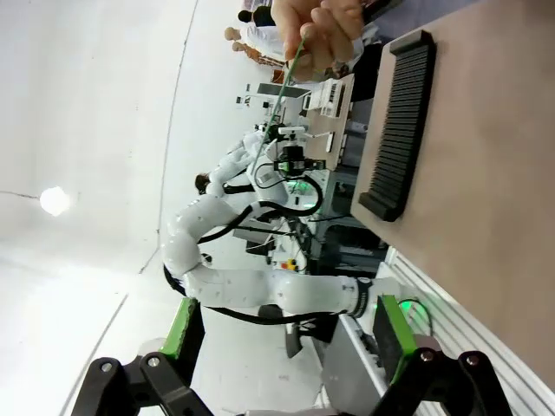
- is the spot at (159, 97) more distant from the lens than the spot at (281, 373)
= Yes
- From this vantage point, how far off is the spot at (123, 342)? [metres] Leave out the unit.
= 2.92
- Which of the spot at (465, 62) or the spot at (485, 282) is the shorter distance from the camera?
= spot at (485, 282)
